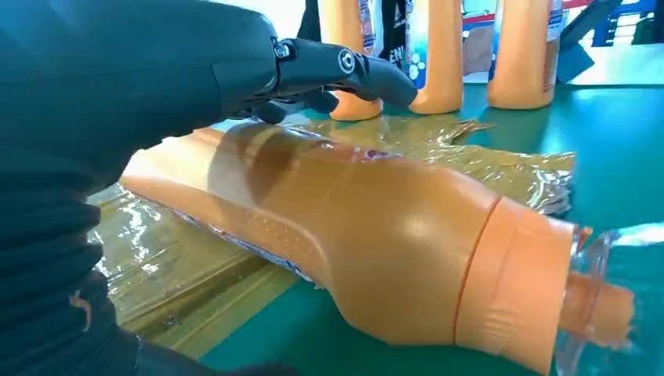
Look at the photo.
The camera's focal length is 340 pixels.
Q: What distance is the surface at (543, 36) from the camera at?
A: Roughly 389 mm from the viewpoint.
